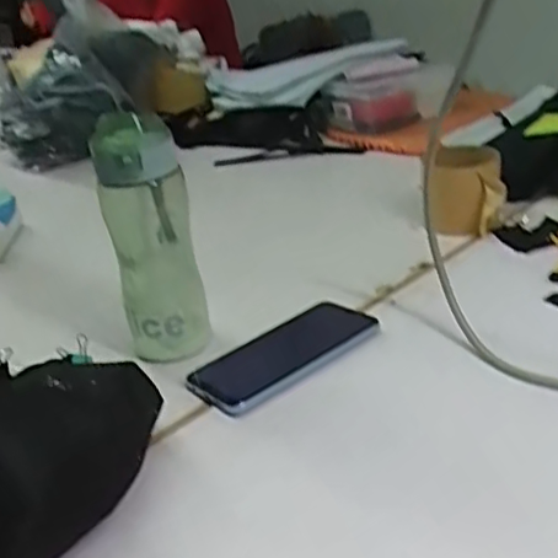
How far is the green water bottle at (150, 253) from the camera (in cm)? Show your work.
Opposite edges: (127, 112), (173, 361)
Actual span parallel to the image plane ≈ 21.3 cm
Span in pixels = √((173 - 127)² + (361 - 112)²) = 253 px
Focal length ≈ 720 px
Distance from the camera = focal length · actual span / span in pixels = 720 · 21.3 / 253 = 60.6 cm
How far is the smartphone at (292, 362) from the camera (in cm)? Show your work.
Opposite edges: (202, 400), (363, 312)
Actual span parallel to the image plane ≈ 15.5 cm
Span in pixels = √((363 - 202)² + (400 - 312)²) = 183 px
Distance from the camera = focal length · actual span / span in pixels = 720 · 15.5 / 183 = 61.0 cm
